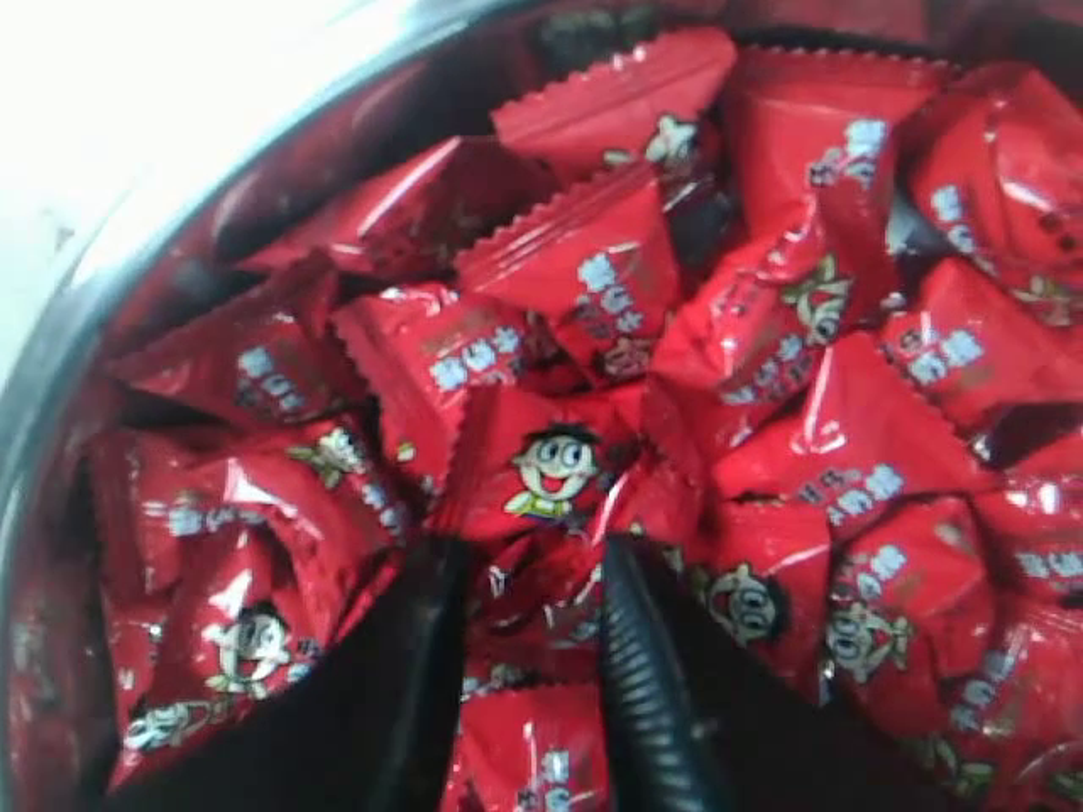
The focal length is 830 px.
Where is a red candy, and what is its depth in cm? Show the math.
Pixel: (393, 229)
Edge pixels: (374, 178), (424, 276)
Span in pixels = √((424 − 374)² + (276 − 178)²) = 110 px
Real span ≈ 1.6 cm
Distance = focal length × real span ÷ span in pixels = 830 × 1.6 ÷ 110 = 12.1 cm
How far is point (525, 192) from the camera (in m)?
0.114
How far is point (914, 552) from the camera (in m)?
0.124
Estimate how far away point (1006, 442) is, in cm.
12.3
